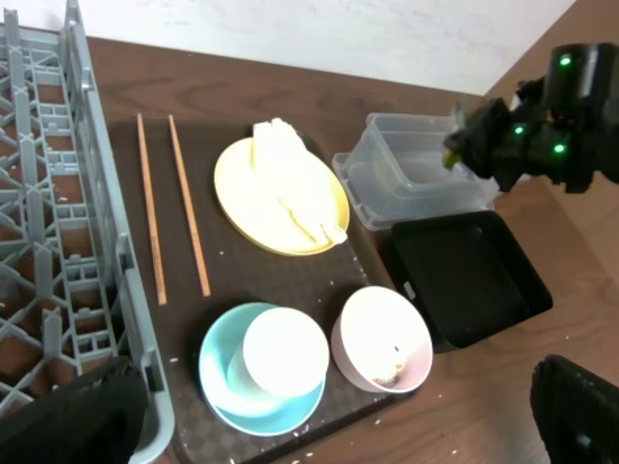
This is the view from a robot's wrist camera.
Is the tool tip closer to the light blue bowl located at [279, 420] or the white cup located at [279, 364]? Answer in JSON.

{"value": "white cup"}

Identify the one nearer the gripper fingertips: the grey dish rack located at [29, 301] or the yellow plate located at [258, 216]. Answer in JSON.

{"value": "grey dish rack"}

